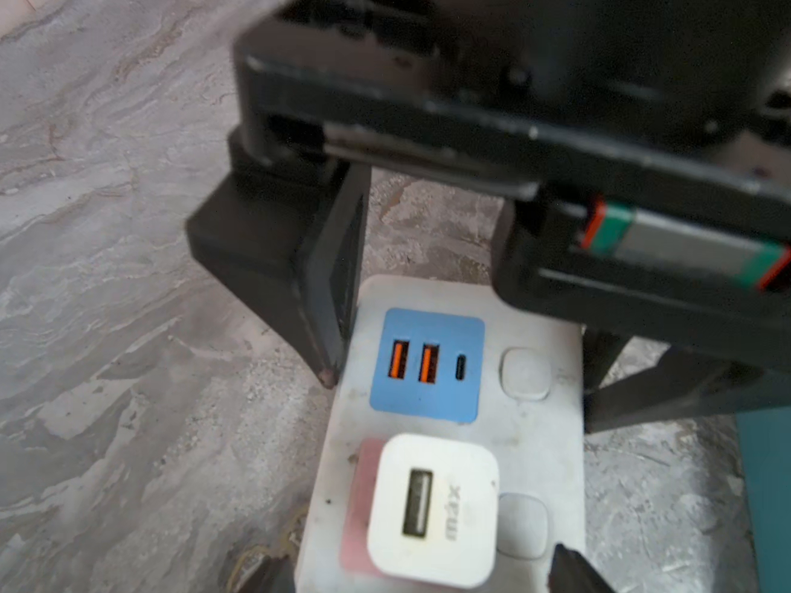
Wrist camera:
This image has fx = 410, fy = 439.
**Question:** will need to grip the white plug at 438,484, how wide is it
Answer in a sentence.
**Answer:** The white plug at 438,484 is approximately 0.027 meters in width.

